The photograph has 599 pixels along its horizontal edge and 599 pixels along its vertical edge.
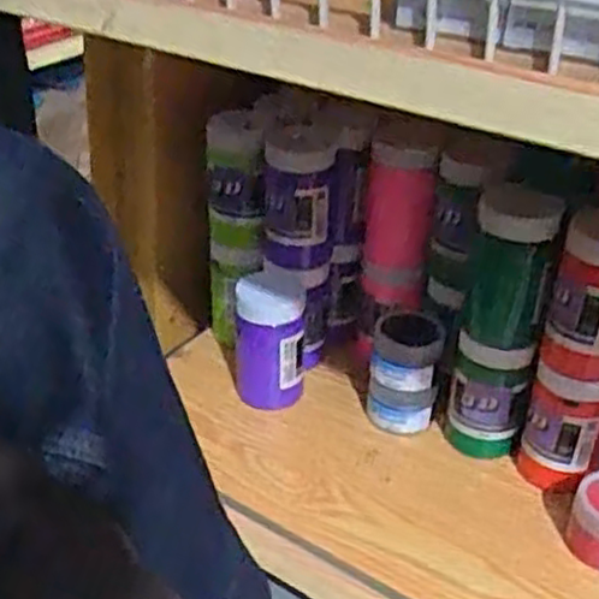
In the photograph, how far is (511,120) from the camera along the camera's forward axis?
391 mm

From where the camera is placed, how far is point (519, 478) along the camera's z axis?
717 millimetres

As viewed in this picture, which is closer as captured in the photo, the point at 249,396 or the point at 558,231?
the point at 558,231

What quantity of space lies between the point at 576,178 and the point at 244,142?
0.30 meters

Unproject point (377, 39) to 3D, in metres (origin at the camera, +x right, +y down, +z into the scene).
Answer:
(0.039, -0.131, 0.448)

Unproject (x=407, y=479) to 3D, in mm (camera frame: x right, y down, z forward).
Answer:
(90, 150, 724)

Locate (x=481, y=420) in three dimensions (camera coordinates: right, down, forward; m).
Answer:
(0.150, 0.100, 0.722)

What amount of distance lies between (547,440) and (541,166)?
214mm

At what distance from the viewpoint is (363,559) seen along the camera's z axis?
0.66m

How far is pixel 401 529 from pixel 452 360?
0.466ft

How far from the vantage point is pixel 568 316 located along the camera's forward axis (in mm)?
646

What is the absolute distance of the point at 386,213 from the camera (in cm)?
78.4

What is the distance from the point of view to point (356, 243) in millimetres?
814

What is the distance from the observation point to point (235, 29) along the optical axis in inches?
18.59

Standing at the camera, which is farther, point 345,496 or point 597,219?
point 345,496

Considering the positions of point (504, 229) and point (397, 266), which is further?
point (397, 266)

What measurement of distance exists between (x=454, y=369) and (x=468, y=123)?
342 mm

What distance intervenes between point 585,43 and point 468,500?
1.369 feet

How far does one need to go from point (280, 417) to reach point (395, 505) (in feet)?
0.47

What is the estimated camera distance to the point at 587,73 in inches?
15.11

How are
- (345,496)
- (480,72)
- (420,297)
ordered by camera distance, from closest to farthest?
(480,72) < (345,496) < (420,297)

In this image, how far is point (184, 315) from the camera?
37.37 inches

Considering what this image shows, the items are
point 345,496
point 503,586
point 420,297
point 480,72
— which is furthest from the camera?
point 420,297
